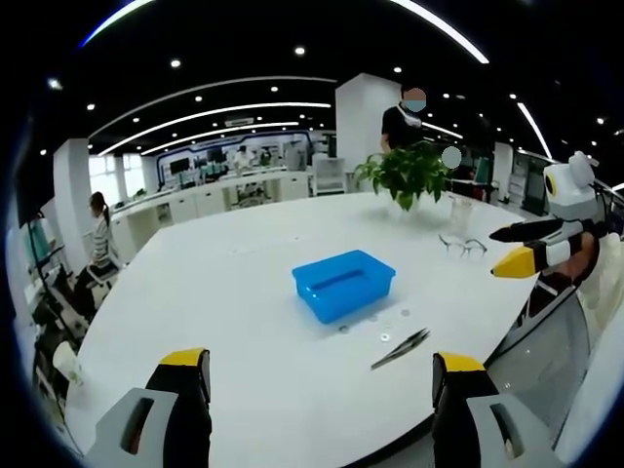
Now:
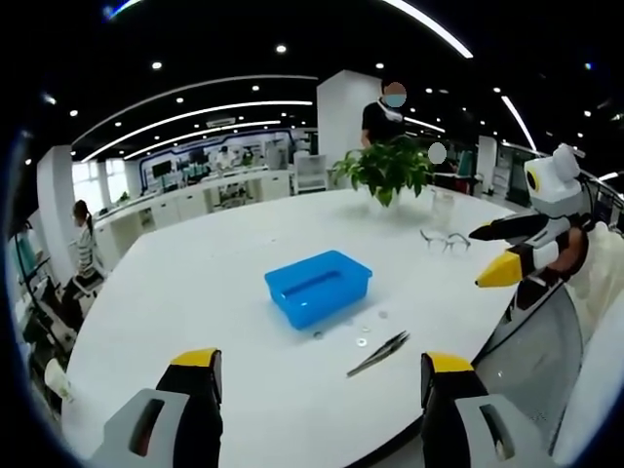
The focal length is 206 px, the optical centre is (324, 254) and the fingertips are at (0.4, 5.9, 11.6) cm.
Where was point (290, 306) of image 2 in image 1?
[316, 301]
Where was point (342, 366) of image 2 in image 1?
[365, 359]
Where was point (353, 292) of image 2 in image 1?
[377, 289]
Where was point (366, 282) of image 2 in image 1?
[389, 281]
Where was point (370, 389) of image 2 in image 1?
[392, 382]
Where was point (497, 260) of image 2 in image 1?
[512, 252]
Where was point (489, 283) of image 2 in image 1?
[505, 273]
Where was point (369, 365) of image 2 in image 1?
[391, 359]
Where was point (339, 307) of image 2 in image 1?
[364, 304]
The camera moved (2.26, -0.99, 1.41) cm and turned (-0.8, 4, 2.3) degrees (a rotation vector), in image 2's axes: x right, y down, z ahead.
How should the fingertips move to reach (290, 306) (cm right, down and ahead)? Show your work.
Same point in image 1: (316, 301)
Lens distortion: too large to triangulate
Depth by eye ≈ 29.5 cm
Right of the camera ≈ -5.1 cm
Down from the camera ≈ 7.7 cm
Offset = (right, down, depth) - fingertips = (-5.1, 7.7, 29.5) - (0.4, 5.9, 11.6) = (-5.5, 1.8, 17.9) cm
Would the fingertips close on that exact spot? no
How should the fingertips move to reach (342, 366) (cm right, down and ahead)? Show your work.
Same point in image 1: (365, 359)
Lens distortion: too large to triangulate
Depth by eye ≈ 25.7 cm
Right of the camera ≈ 2.5 cm
Down from the camera ≈ 15.6 cm
Offset = (right, down, depth) - fingertips = (2.5, 15.6, 25.7) - (0.4, 5.9, 11.6) = (2.1, 9.7, 14.1) cm
Would the fingertips close on that exact spot? no
